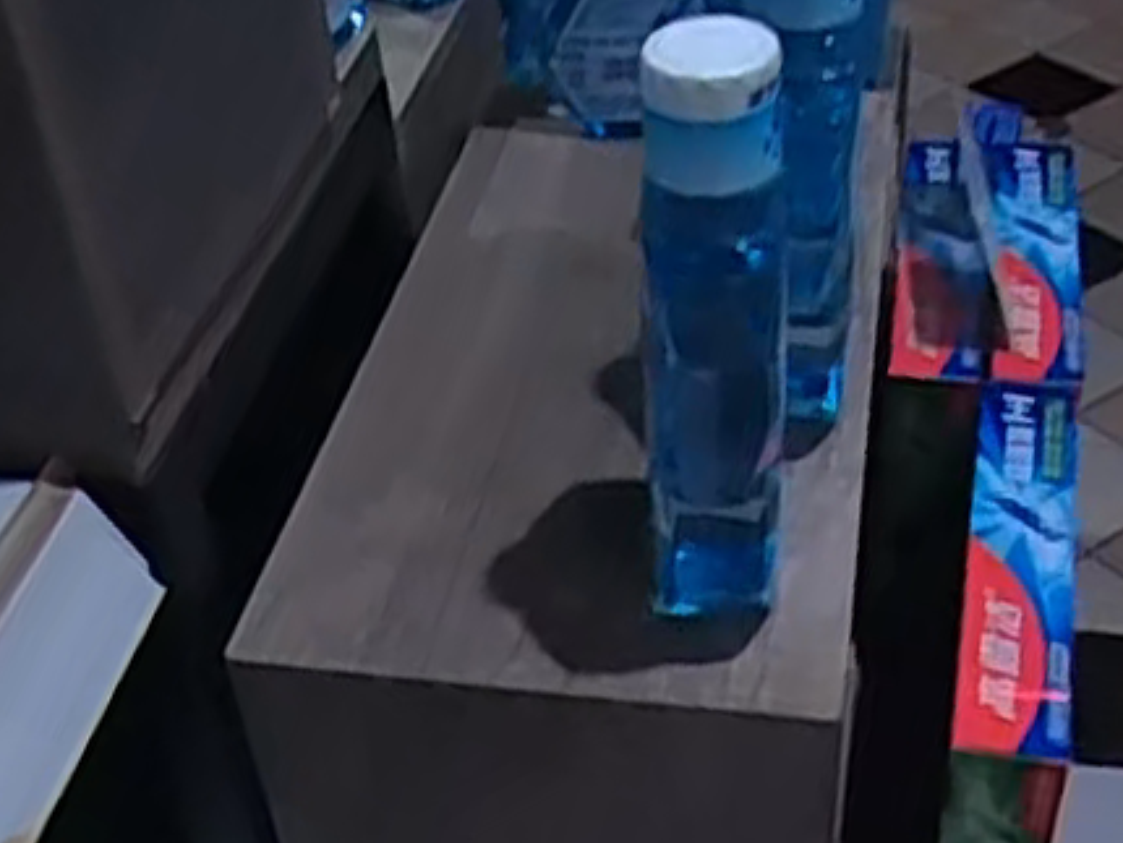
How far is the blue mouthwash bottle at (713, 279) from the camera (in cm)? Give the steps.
Edge pixels: (713, 14), (713, 615)
Actual span ≈ 17.7 cm
Span in the image = 615 - 14 = 601 px
Focal length ≈ 1600 px
Depth = focal length × actual span / span in the image = 1600 × 17.7 / 601 = 47.1 cm
